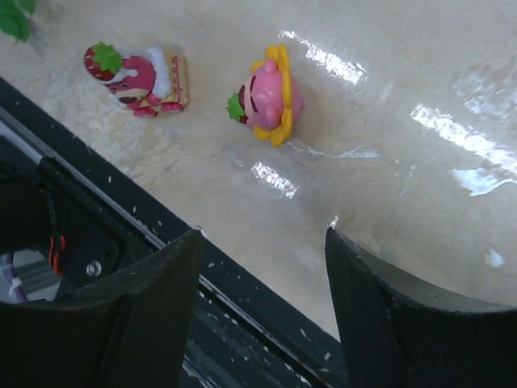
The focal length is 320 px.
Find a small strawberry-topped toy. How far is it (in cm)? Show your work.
Location: (148, 81)
Edge pixels: (94, 77), (187, 85)
Span in pixels = sqrt((187 - 94)**2 + (85 - 77)**2) = 93 px
Actual span ~ 6.7 cm
Depth = focal length * actual span / span in pixels = 320 * 6.7 / 93 = 23.1 cm
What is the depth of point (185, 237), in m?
0.129
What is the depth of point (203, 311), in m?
0.262
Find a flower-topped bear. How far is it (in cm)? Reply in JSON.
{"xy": [268, 103], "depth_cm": 17.0}
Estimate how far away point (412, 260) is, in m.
0.203
